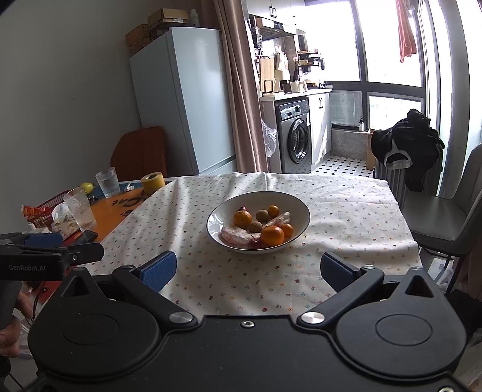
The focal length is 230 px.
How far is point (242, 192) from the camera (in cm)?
62.3
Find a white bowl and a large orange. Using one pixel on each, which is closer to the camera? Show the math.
White bowl: pixel (255, 202), depth ≈ 51.9 cm
Large orange: pixel (271, 234), depth ≈ 38.5 cm
Compare the depths: 38.5 < 51.9
Answer: large orange
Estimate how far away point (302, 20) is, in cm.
199.9
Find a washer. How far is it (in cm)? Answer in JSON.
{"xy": [292, 115], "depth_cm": 187.1}
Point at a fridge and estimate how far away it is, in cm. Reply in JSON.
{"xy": [178, 72], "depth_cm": 98.9}
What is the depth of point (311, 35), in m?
2.305
